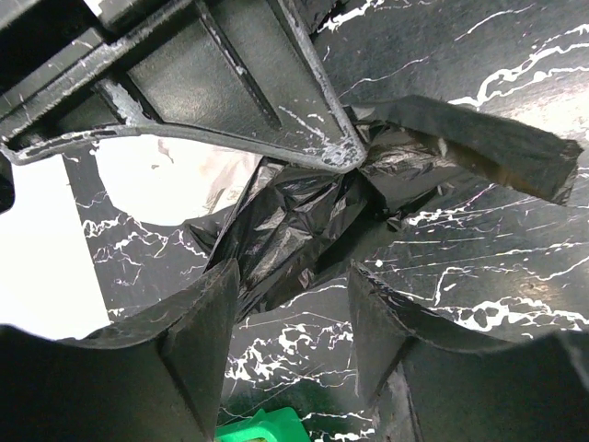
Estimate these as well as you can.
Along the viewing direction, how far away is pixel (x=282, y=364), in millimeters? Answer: Roughly 413 mm
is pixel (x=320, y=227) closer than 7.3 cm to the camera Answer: No
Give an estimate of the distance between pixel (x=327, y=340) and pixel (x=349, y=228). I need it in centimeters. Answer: Roughly 22.7 cm
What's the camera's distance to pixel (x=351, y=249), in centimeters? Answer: Roughly 19.4 cm
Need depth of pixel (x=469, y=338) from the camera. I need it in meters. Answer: Roughly 0.072 m
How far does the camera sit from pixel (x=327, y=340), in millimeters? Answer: Roughly 380 mm
